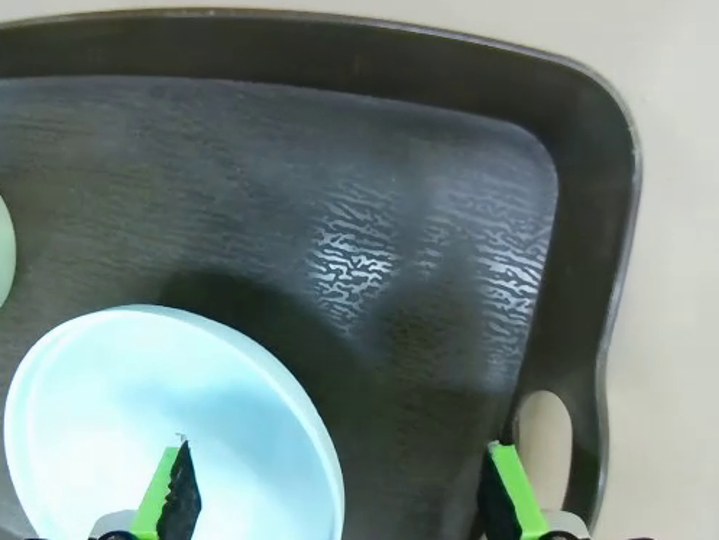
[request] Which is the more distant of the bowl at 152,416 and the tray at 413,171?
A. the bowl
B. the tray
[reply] B. the tray
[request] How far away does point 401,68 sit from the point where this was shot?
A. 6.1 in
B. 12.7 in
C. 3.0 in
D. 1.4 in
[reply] A. 6.1 in
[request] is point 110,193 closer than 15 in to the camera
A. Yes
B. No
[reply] A. Yes
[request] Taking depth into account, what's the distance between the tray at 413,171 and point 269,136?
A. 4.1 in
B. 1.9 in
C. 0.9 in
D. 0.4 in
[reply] B. 1.9 in
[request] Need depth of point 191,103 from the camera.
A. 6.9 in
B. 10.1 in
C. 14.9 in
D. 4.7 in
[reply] A. 6.9 in
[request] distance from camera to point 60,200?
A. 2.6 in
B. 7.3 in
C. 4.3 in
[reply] B. 7.3 in
